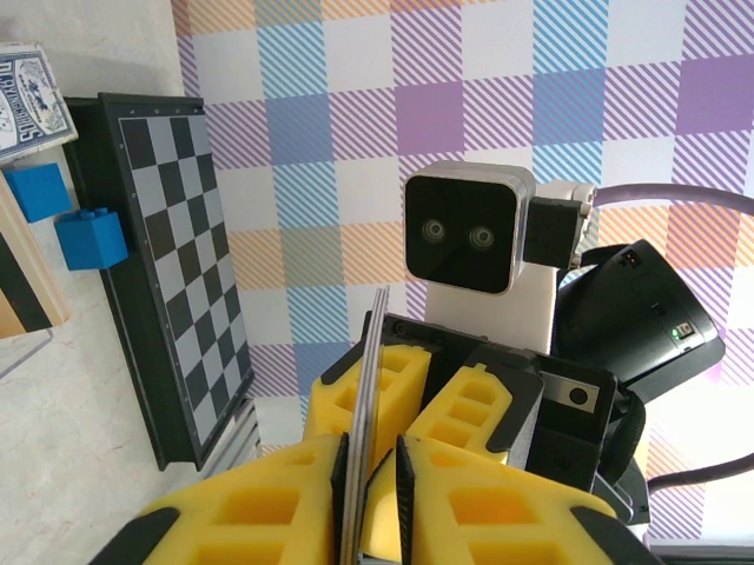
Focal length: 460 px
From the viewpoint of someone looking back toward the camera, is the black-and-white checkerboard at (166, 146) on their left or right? Right.
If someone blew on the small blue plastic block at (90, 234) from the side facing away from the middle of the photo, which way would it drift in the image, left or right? Right.
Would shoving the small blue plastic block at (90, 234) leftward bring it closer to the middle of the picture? No.
